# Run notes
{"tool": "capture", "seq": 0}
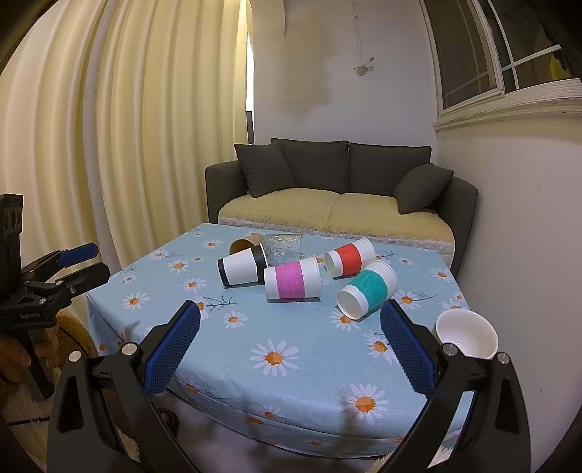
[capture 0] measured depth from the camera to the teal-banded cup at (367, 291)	12.5 inches
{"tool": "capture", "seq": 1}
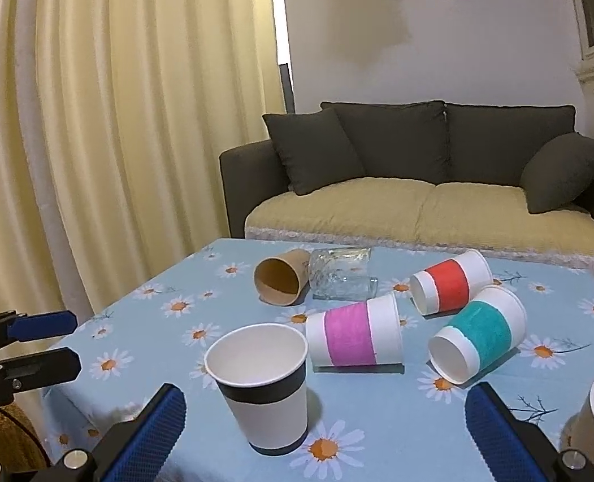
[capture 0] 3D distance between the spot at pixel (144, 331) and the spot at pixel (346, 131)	61.1 inches
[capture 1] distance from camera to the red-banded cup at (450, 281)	15.0 inches
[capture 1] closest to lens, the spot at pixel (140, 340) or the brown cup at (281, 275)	the spot at pixel (140, 340)
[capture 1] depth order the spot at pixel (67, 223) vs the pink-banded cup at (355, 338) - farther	the spot at pixel (67, 223)
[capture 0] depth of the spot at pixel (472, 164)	28.1 inches
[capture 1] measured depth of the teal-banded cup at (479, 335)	10.7 inches
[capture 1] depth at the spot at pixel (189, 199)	51.2 inches
